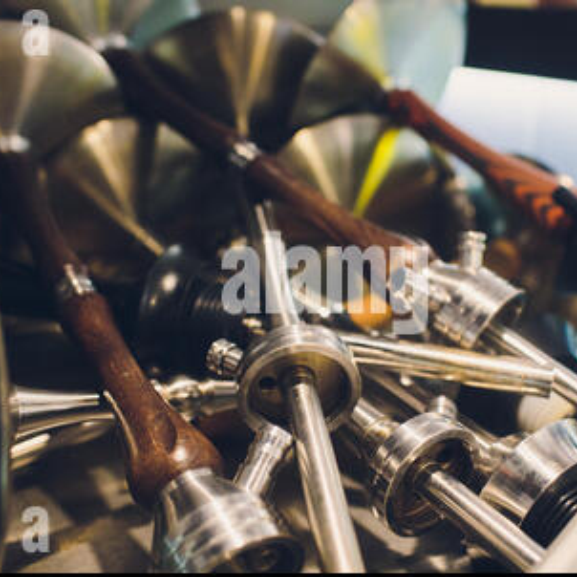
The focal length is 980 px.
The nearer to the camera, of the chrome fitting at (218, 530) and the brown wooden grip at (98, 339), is the chrome fitting.
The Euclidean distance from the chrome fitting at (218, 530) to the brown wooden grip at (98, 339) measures 7.3 in.
